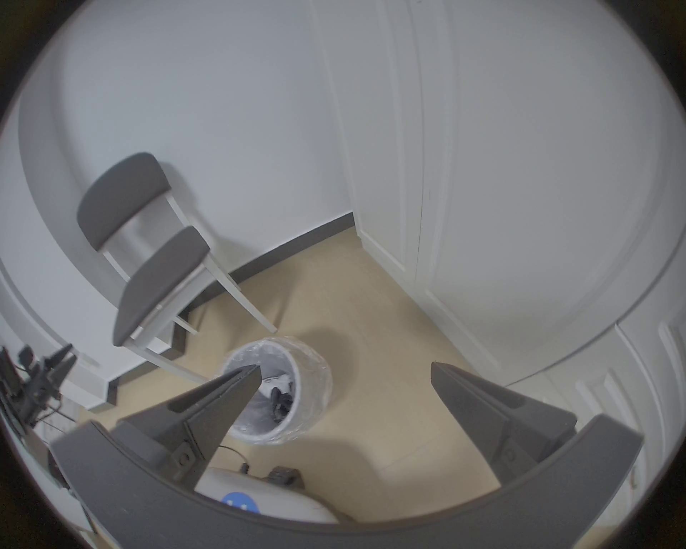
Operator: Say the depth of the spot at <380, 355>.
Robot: Estimated at 0.578 m.
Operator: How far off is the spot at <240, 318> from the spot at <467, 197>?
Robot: ~0.933 m
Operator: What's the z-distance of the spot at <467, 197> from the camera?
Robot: Estimated at 0.261 m.
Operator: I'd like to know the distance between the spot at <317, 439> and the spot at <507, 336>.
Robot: ~0.567 m
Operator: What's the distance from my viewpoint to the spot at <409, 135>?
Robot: Close to 0.297 m.
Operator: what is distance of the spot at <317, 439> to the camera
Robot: It's 0.435 m away.
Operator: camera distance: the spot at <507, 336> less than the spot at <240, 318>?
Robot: yes
